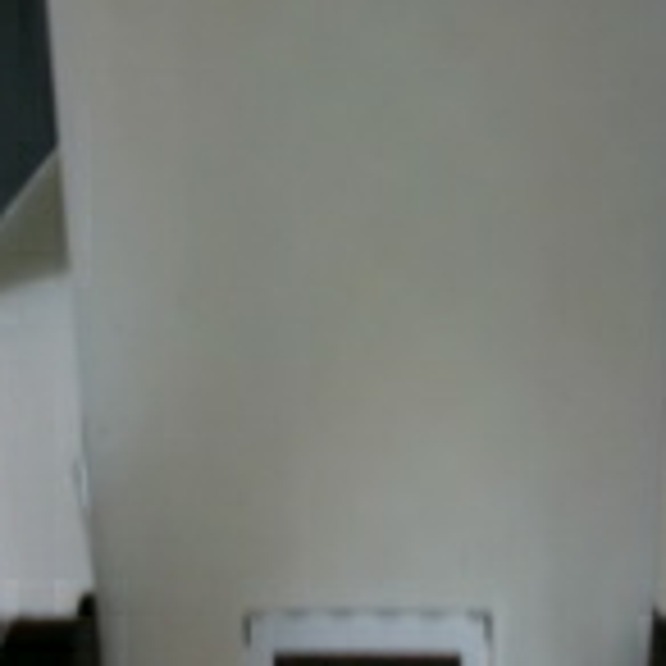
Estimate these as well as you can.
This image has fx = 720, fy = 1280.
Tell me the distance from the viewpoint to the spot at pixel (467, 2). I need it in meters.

Roughly 0.070m.

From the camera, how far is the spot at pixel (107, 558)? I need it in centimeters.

Roughly 7.7cm.

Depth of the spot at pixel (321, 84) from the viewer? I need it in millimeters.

Roughly 70mm.

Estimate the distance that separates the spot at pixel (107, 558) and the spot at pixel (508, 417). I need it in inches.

Roughly 1.7in.

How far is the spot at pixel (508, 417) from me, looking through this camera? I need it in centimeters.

Roughly 7.6cm.

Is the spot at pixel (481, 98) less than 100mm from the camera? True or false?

True.

